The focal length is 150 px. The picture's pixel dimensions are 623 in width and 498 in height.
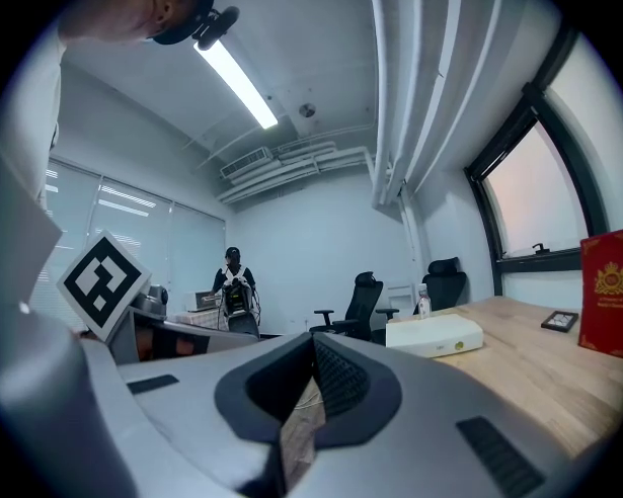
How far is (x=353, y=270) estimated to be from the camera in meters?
2.261

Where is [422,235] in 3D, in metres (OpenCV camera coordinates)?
(1.422, -0.187, 1.703)

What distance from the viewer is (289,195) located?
280.4 cm

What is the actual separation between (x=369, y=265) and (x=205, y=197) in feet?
10.147

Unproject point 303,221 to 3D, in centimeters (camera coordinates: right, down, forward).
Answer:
(-14.1, -48.4, 263.5)

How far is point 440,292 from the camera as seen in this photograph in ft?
3.592

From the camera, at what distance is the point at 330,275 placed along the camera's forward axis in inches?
92.75

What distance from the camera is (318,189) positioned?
263.3cm

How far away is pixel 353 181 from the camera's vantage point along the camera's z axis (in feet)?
8.081

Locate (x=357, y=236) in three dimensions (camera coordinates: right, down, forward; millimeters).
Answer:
(707, -199, 2317)

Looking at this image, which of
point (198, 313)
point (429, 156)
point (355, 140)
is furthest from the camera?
point (355, 140)

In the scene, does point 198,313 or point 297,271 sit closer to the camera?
point 198,313

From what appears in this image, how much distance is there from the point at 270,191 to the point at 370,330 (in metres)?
2.907

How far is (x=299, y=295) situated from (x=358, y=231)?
140.6 centimetres

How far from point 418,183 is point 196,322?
3.065 metres

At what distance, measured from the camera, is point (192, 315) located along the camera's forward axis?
4.485 feet

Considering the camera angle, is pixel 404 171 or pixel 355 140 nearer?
pixel 404 171

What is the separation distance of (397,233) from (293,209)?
1803 mm

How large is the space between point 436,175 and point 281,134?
2.397 m

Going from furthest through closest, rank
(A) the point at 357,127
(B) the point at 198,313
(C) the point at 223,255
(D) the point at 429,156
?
(C) the point at 223,255, (A) the point at 357,127, (B) the point at 198,313, (D) the point at 429,156

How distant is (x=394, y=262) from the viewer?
2.083 metres

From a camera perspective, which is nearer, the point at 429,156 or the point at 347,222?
the point at 429,156

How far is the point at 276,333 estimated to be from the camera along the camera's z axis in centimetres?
249.2
